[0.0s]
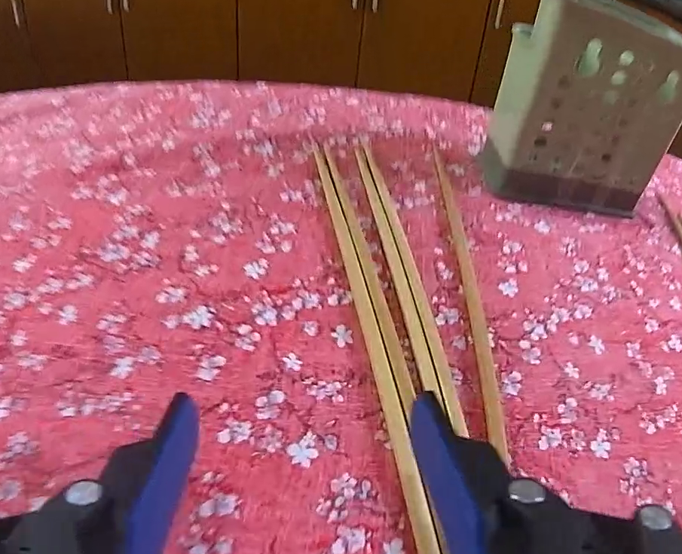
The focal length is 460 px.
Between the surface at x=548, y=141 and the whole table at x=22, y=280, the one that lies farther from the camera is the surface at x=548, y=141.
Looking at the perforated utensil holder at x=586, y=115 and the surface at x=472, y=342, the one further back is the perforated utensil holder at x=586, y=115.
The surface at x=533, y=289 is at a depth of 23.9 centimeters.
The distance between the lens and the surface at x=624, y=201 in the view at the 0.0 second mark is 30.5 centimeters.
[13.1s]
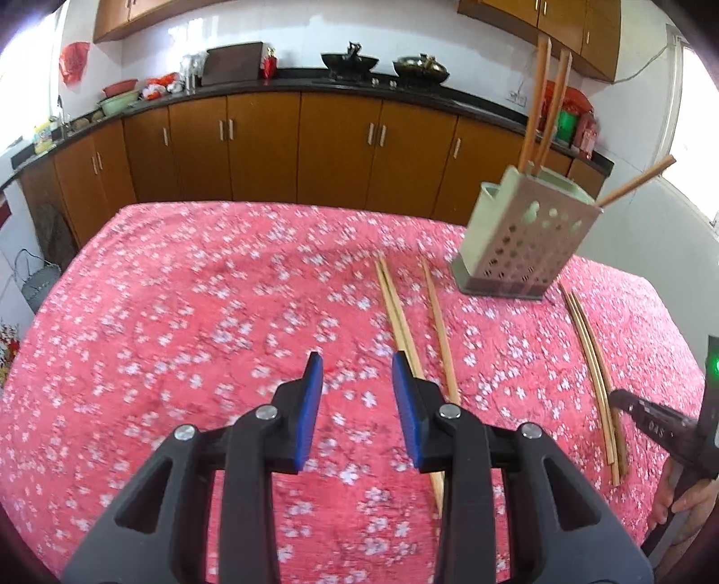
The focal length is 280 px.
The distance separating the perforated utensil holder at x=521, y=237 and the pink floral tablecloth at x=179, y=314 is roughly 33.0 centimeters.
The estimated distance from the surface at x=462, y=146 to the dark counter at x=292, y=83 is 92.6 centimeters.
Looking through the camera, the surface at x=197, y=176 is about 130.2 centimeters away.
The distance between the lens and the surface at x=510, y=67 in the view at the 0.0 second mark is 27.1 centimeters.
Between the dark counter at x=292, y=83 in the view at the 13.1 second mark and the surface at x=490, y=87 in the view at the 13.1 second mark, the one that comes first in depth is the dark counter at x=292, y=83 in the view at the 13.1 second mark.
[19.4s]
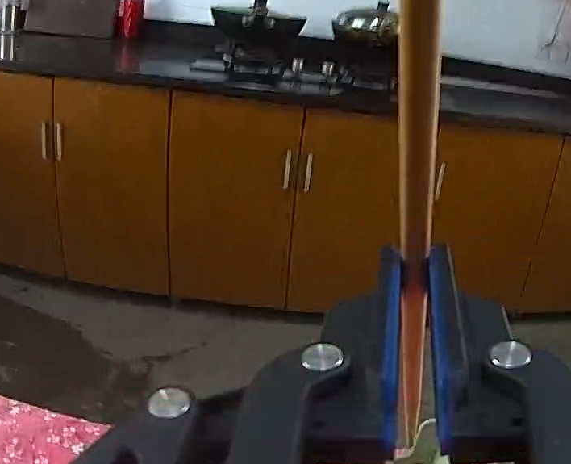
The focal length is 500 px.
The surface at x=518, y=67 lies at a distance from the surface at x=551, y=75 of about 16.5 centimeters.
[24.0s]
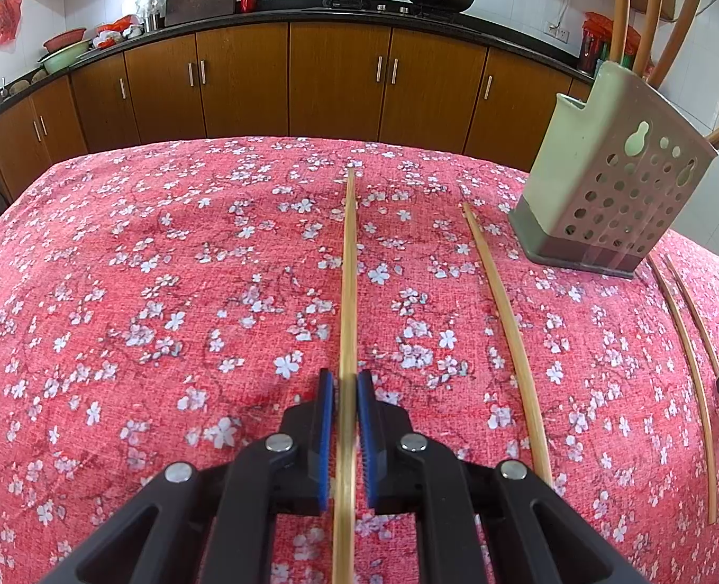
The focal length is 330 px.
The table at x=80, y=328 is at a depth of 12.7 centimeters.
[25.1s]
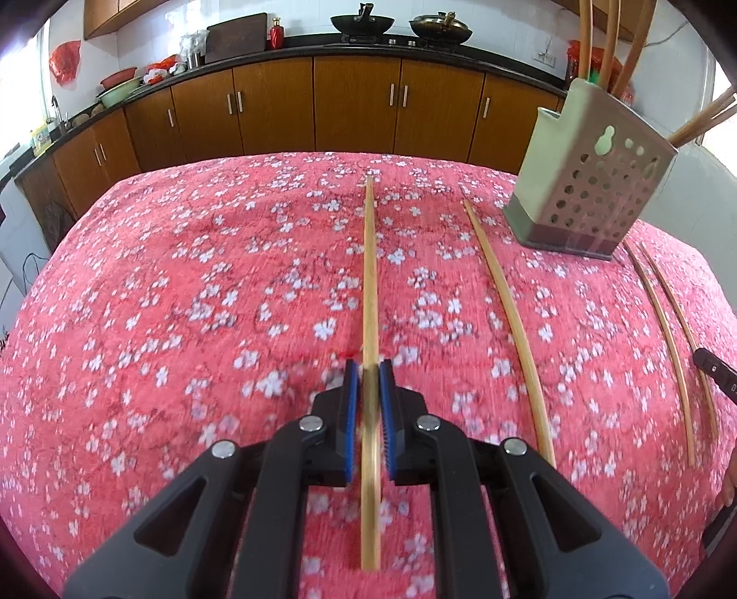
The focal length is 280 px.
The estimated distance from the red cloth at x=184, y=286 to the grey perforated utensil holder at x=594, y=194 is 30.9 centimeters.
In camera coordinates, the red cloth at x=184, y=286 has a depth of 15.8 centimeters.
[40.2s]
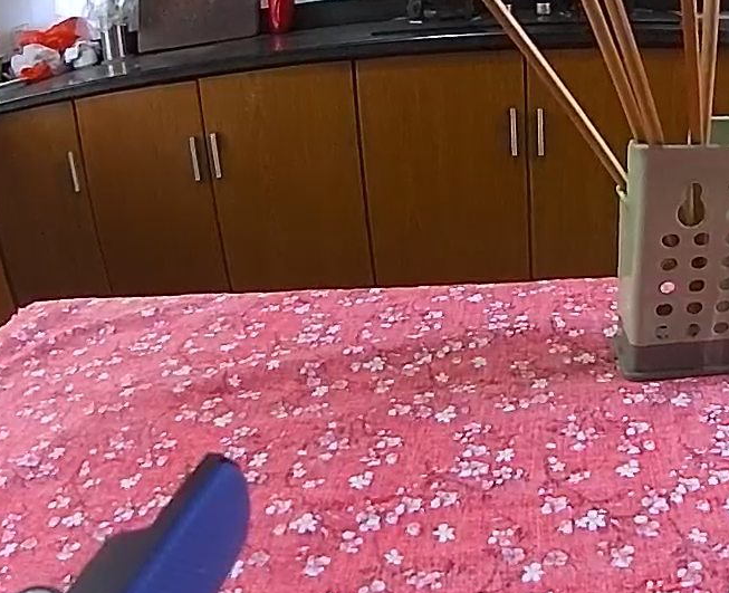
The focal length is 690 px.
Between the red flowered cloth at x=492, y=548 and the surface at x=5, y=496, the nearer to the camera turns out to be the red flowered cloth at x=492, y=548.
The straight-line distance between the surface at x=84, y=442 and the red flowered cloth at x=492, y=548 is 25.5 centimeters.
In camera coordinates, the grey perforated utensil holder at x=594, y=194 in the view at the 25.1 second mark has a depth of 15.8 centimeters.
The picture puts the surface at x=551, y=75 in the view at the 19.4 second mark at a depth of 179.9 centimeters.
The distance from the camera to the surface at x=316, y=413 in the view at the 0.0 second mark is 17.7 centimeters.
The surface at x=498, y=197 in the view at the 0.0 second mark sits 29.9 centimeters from the camera.
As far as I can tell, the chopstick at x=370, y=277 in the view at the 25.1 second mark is 16.4 centimeters from the camera.
